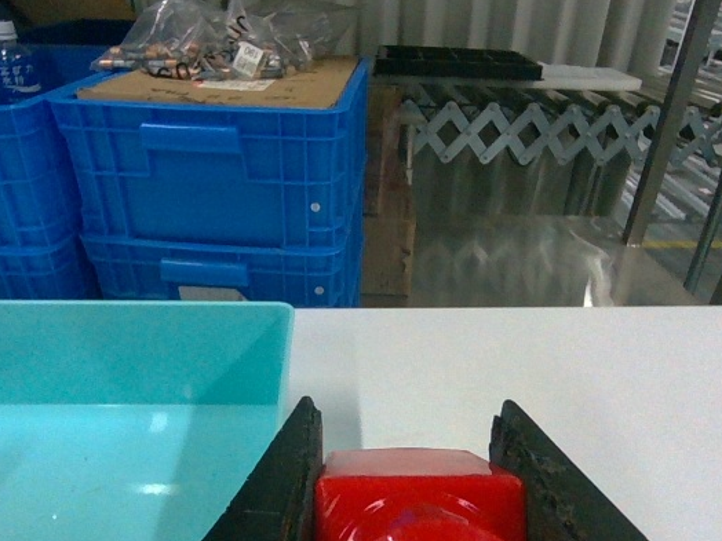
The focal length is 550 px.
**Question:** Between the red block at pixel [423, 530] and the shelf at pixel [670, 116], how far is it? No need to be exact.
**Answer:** 1438 mm

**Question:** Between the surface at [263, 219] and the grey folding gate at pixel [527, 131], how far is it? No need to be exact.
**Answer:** 1137 mm

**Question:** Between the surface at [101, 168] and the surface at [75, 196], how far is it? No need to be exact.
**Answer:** 67 mm

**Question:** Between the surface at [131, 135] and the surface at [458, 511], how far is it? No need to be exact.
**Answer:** 605 mm

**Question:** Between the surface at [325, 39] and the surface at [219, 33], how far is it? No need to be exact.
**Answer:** 173 mm

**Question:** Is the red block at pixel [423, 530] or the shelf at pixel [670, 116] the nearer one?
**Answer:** The red block

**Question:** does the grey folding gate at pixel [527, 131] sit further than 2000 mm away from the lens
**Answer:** No

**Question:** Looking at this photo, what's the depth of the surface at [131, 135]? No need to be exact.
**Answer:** 594 mm

